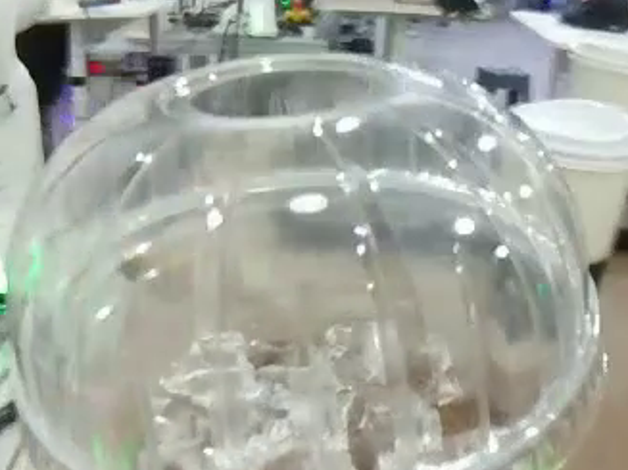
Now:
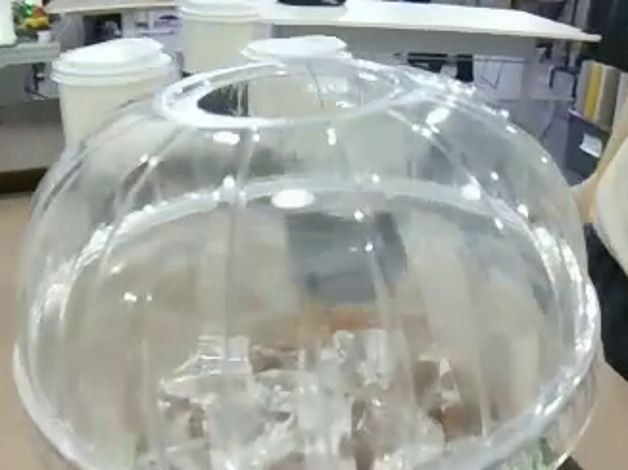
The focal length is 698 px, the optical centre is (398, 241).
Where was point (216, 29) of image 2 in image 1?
[620, 81]
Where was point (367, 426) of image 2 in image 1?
moved
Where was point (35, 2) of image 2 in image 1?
out of view
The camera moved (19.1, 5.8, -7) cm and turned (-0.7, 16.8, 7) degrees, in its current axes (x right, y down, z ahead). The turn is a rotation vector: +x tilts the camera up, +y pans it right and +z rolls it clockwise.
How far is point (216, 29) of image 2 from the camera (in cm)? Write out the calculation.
In image 1: (620, 81)
Lens distortion: too large to triangulate
Depth by eye ≈ 68.8 cm
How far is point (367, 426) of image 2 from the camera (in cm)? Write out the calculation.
In image 1: it moved, so can't triangulate
Depth by eye ≈ 9.6 cm
